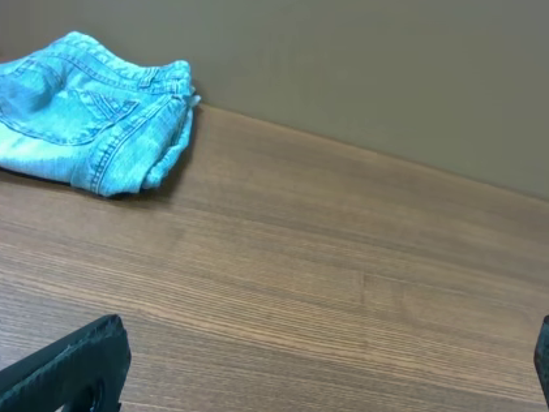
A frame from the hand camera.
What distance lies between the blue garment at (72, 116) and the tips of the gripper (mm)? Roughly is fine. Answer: about 436 mm
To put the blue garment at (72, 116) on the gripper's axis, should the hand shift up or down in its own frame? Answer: down
